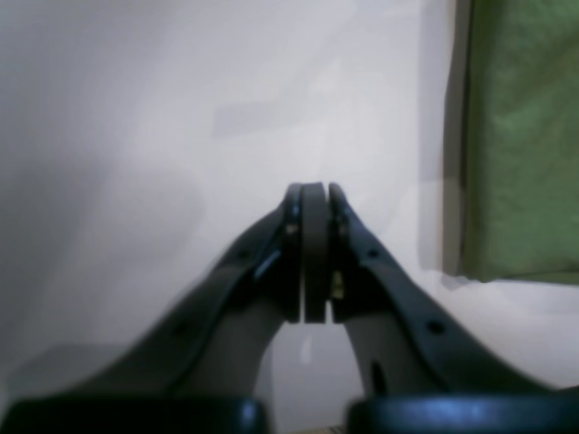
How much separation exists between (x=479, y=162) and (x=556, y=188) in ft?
0.15

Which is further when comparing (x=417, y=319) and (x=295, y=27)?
(x=295, y=27)

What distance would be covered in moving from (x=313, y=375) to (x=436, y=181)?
11.2cm

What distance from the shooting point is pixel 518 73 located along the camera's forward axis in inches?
6.47

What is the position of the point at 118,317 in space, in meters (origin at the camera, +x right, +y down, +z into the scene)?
(-0.071, 0.042, 0.142)

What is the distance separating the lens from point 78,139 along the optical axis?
14.4 centimetres

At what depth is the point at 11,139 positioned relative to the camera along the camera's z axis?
0.14 meters

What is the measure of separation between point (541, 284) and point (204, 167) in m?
0.19

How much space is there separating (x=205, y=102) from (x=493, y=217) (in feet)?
0.50

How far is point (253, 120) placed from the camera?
155 millimetres

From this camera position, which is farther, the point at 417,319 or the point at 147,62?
the point at 147,62

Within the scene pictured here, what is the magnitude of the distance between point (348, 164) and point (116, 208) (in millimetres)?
105

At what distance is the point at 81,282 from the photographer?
0.465ft

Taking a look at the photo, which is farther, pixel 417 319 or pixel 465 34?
pixel 465 34

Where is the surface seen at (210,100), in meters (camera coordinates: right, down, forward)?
(-0.036, -0.053, 0.153)

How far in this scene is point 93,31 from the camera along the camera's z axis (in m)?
0.15

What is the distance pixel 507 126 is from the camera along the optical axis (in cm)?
16.3

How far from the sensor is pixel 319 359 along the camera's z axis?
0.15 metres

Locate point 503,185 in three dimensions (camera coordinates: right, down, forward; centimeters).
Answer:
(11.1, -1.6, 16.1)

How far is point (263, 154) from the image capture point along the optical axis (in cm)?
15.4

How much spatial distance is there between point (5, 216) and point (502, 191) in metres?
0.23
